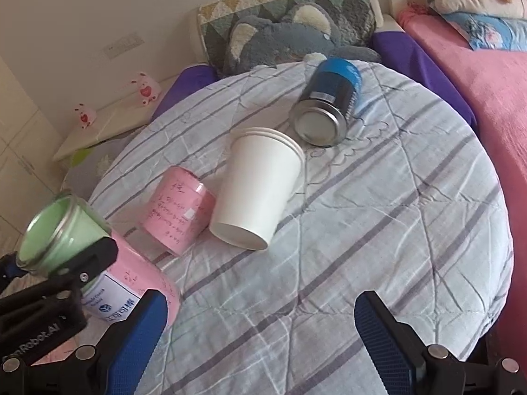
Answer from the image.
Input: Which piece, right or left, would the white paper cup land in if the picture were sliced top to bottom at a point between the white paper cup and the small pink can at pixel 178,210?
a: left
b: right
Output: b
Input: Which horizontal direction in the image must a gripper holding the small pink can at pixel 178,210 go to deliver it to the white paper cup, left or right?
a: left
b: right
Output: b
